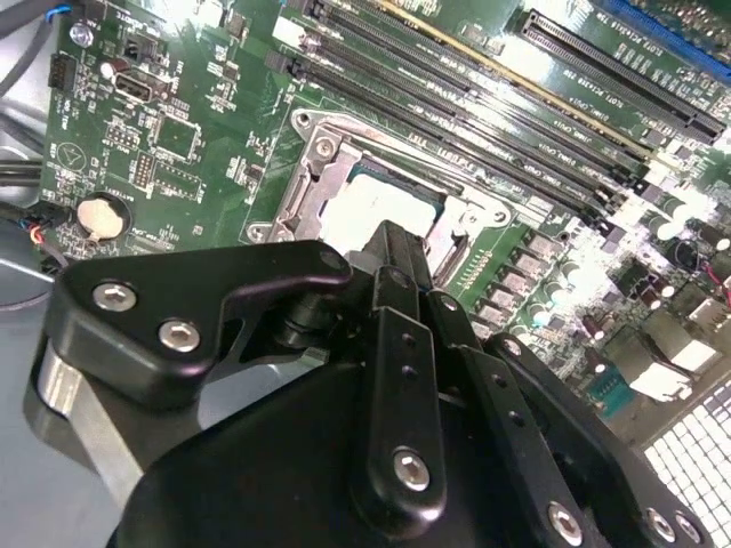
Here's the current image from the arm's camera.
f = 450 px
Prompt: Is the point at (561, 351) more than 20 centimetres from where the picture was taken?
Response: Yes

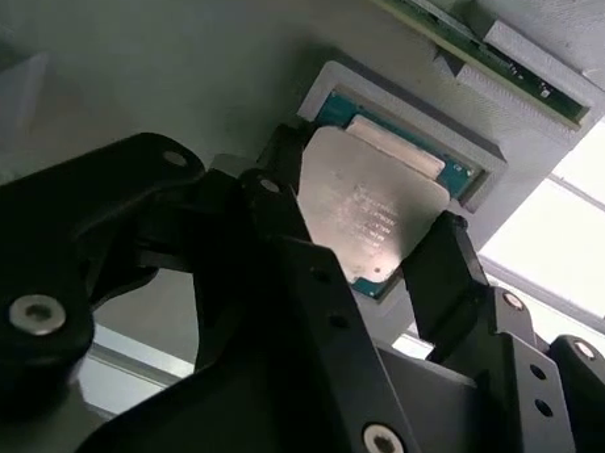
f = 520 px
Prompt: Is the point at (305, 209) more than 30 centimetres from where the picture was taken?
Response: No

